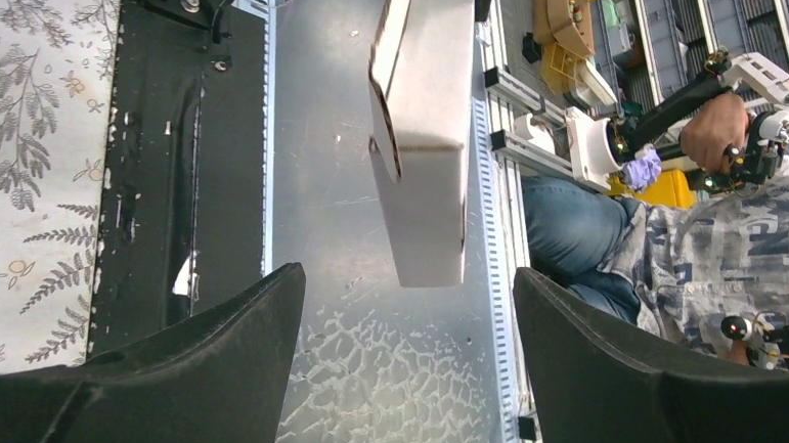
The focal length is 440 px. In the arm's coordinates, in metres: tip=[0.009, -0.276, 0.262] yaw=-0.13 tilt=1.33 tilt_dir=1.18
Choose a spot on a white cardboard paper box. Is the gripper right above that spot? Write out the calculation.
White cardboard paper box: pixel (422, 58)
Going straight down, the gripper lands at: (157, 323)
Error right in the image: about -0.020 m (measured parallel to the ground, though from here the point appears right of the landing spot)
Error up in the image: about 0.061 m
Image right, in the arm's axes = (cos(yaw), sin(yaw)) = (cos(-0.13), sin(-0.13)) = (0.992, -0.130)
Image up, in the arm's axes = (-sin(yaw), cos(yaw)) = (0.130, 0.992)
Move = error right * image right + error up * image up = -0.020 * (0.992, -0.130) + 0.061 * (0.130, 0.992) = (-0.012, 0.063) m
Goal = tip + move = (0.009, -0.276) + (-0.012, 0.063) = (-0.003, -0.213) m
Distance to move = sqrt((-0.012)^2 + 0.063^2) = 0.064 m
Lined up (within 0.02 m)? 0.064 >= 0.02, so no
